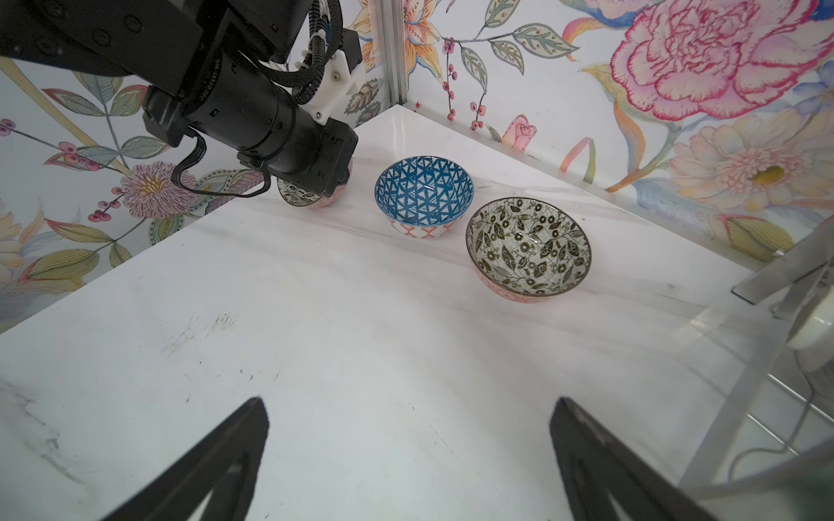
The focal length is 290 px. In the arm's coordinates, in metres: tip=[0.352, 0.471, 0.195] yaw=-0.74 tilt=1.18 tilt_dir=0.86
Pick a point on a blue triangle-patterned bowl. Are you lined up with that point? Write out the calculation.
Blue triangle-patterned bowl: pixel (424, 193)
Going straight down, the gripper lands at: (416, 473)
Error right in the image ≈ 0.019 m
Error up in the image ≈ 0.286 m
Image right, in the arm's axes = (cos(yaw), sin(yaw)) = (cos(-0.74), sin(-0.74)) = (0.738, -0.674)
Image up, in the arm's axes = (-sin(yaw), cos(yaw)) = (0.674, 0.738)
Move = error right × image right + error up × image up = 0.019 × (0.738, -0.674) + 0.286 × (0.674, 0.738) = (0.207, 0.198) m
New position = tip + move = (0.352, 0.471) + (0.207, 0.198) = (0.559, 0.669) m
Length of the move = √(0.207² + 0.198²) = 0.286 m
Lined up (within 0.02 m)? 0.286 ≥ 0.02, so no
